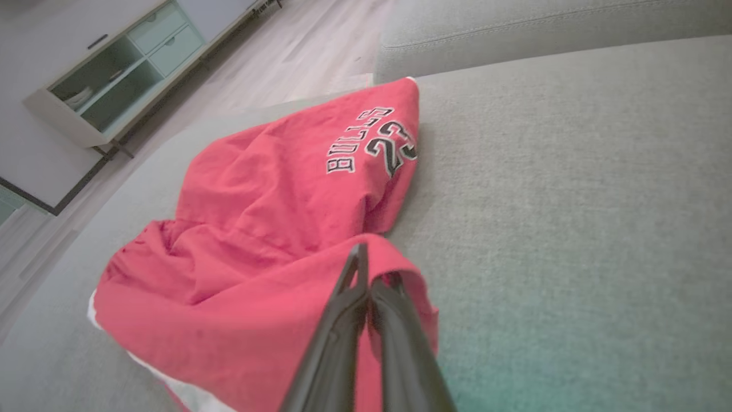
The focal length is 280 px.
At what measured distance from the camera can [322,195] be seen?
17.4 centimetres

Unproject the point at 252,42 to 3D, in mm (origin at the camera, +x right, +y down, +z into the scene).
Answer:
(-905, -1489, 2210)

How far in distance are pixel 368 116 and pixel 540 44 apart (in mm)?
345

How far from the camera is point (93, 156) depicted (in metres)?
1.721

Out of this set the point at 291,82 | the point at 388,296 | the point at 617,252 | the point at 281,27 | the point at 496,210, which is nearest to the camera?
the point at 388,296

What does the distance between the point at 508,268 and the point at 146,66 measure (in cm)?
237.0

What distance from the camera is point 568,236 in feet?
0.463

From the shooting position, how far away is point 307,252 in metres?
0.172

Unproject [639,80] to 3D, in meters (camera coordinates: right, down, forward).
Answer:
(0.194, -0.105, 0.190)

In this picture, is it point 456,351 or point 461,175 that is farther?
point 461,175

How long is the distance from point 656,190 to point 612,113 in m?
0.069

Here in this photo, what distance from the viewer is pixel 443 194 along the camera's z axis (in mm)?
184

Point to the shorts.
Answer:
(269, 229)

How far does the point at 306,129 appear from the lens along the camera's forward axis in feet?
0.669

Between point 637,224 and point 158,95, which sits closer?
point 637,224

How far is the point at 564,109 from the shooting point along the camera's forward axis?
0.194 metres

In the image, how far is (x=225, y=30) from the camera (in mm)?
2096

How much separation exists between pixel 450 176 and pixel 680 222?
0.384 feet
